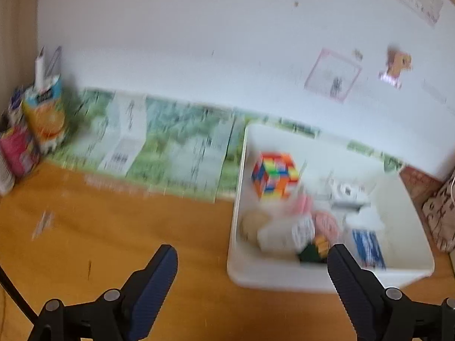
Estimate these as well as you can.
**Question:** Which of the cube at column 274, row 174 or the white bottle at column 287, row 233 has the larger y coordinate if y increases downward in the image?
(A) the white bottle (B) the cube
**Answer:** (A) the white bottle

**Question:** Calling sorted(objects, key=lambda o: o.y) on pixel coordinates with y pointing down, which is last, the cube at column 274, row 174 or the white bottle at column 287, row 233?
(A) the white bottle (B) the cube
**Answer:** (A) the white bottle

